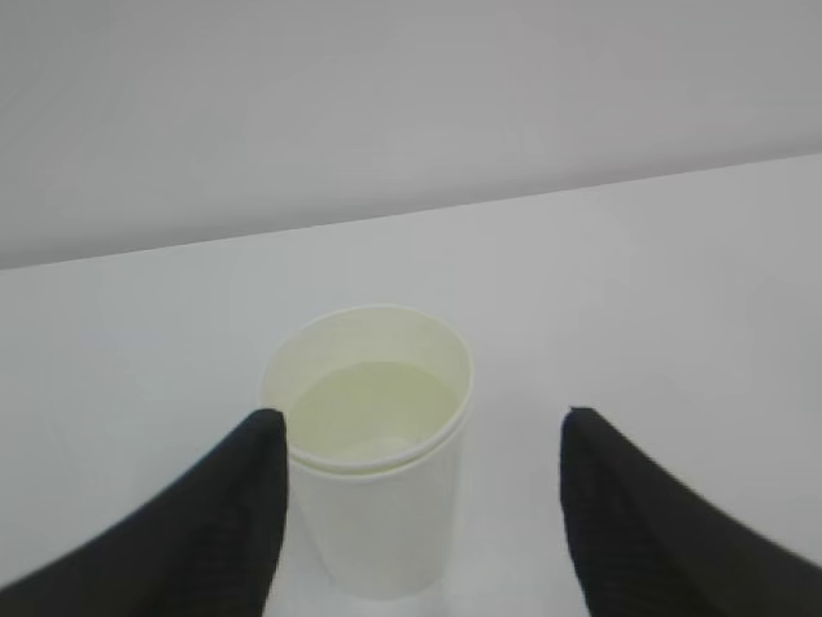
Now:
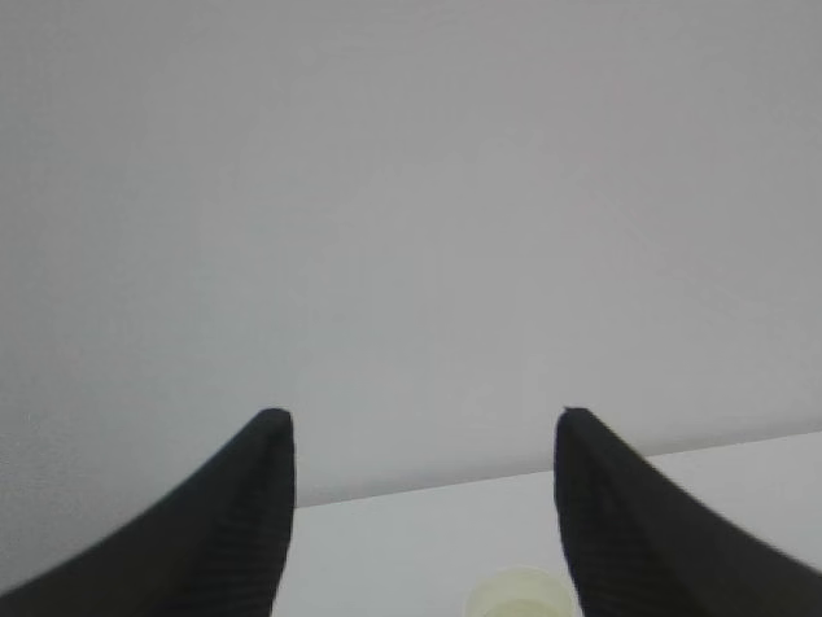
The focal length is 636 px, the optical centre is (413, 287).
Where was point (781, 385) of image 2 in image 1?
[733, 102]
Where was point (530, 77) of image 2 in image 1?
out of view
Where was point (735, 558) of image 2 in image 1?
on the gripper
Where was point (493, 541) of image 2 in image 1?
[339, 302]
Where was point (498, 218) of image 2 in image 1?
out of view
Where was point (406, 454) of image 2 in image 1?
[215, 194]
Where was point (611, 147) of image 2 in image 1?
out of view
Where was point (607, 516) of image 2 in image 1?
on the gripper
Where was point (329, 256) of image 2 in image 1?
out of view
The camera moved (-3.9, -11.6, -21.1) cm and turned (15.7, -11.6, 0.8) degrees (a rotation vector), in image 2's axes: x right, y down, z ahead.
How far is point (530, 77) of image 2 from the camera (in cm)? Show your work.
Same point in image 1: out of view, so can't triangulate
Estimated depth ≈ 54.2 cm
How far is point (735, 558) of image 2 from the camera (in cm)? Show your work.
Same point in image 1: it moves with the camera, so can't triangulate
Estimated depth ≈ 7.2 cm
